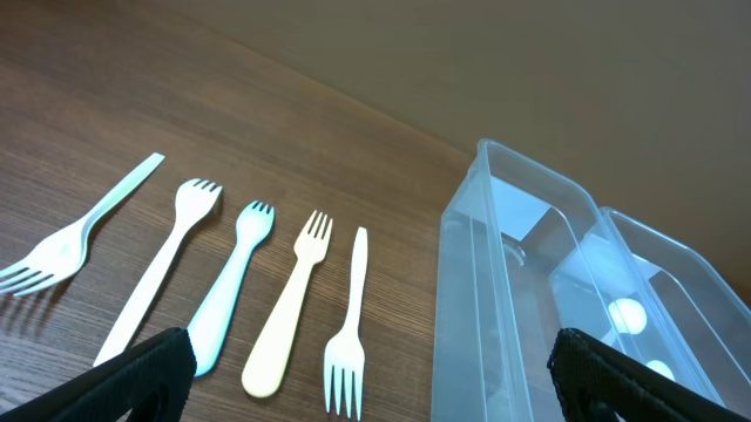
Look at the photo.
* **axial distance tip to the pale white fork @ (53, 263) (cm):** 11
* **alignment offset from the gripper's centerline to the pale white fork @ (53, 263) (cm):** left: 18, down: 5
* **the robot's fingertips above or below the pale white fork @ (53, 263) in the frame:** below
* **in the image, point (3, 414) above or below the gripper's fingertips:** below
